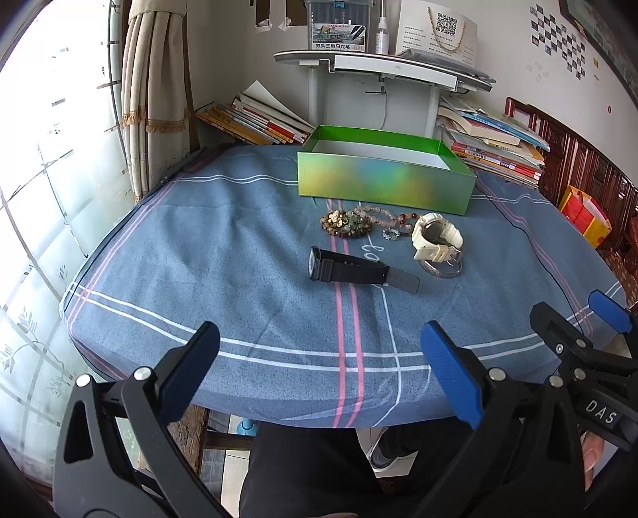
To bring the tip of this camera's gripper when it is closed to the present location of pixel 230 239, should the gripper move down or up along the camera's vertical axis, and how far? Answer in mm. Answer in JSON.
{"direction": "up", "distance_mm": 52}

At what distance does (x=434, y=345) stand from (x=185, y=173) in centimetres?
55.1

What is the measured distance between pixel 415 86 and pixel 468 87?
248mm

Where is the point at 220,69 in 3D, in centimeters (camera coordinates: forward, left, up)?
(54.3, 29.5, 55.1)

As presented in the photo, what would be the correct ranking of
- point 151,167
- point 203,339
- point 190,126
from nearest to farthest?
1. point 203,339
2. point 151,167
3. point 190,126

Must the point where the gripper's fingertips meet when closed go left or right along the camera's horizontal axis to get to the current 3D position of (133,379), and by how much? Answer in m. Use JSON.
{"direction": "left", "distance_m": 0.063}

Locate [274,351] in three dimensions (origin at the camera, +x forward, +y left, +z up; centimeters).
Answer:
(18.7, 3.6, -8.1)

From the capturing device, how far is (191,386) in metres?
0.07

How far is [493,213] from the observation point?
36.6 centimetres

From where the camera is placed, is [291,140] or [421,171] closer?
[421,171]

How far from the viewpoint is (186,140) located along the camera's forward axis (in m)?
0.47

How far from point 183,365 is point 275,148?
1.873 feet

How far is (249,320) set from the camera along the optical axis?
0.690 feet

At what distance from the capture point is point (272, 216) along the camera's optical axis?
0.33 m

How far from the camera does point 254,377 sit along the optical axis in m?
0.17

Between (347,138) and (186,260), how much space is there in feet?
1.32

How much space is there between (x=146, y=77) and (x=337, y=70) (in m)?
0.36

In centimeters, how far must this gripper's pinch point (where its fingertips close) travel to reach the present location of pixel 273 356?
8.1

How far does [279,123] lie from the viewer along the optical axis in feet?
1.79

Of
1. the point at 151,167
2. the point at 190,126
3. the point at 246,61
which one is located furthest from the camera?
the point at 246,61

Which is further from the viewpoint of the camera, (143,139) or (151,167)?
(151,167)

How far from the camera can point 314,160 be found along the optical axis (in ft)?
1.10

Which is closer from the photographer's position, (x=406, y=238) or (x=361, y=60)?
(x=406, y=238)

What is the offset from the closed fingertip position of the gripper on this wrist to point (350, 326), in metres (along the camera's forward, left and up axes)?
(0.075, -0.028, -0.029)

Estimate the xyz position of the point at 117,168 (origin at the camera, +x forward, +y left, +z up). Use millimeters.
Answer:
(357, 414, 173)

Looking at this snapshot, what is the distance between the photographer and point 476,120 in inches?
17.04
